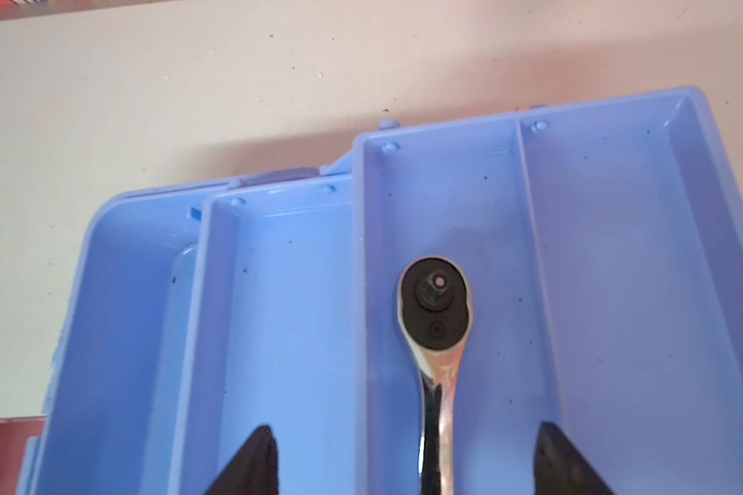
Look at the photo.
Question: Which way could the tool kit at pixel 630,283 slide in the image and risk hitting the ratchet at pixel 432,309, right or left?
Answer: Left.

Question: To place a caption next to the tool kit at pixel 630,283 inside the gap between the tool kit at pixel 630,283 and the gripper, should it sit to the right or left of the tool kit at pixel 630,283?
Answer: Left.

